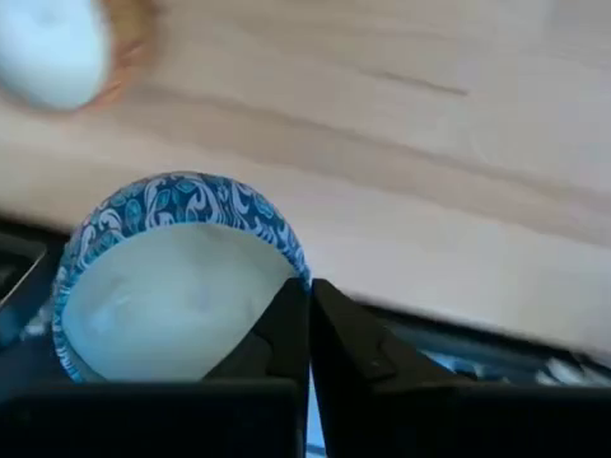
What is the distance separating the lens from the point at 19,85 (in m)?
0.14

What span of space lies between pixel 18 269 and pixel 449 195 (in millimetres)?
219

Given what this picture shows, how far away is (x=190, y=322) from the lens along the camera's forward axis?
108mm

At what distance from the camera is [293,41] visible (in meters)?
0.17

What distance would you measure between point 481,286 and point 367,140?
0.11 m

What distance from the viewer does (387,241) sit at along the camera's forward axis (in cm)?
21.9

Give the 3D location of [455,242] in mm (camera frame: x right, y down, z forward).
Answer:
(75, 7, 217)

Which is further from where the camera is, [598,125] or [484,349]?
[484,349]

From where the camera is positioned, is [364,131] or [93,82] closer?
[93,82]

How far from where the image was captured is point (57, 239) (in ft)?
0.74

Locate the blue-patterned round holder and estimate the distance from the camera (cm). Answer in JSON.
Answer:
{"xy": [178, 275], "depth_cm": 10.3}

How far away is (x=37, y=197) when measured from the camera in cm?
21.5

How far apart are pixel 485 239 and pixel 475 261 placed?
0.01m

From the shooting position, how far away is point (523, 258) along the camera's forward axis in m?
0.22

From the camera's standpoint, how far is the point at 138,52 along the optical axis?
0.500ft

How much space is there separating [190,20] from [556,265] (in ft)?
0.69

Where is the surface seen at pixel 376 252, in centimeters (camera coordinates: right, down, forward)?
(3.7, 1.2, 22.3)

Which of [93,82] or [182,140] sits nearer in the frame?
[93,82]
